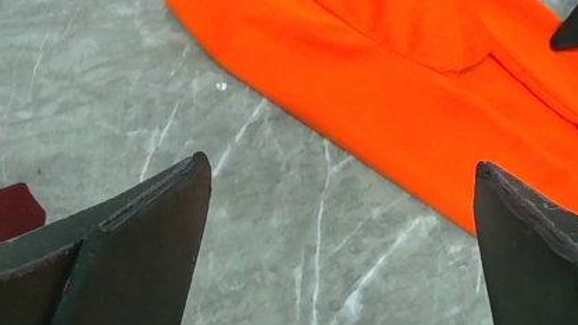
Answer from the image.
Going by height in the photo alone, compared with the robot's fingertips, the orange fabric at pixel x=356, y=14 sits higher.
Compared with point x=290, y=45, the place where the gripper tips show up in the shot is lower.
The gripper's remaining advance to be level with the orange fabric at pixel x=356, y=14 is 10.1 inches.
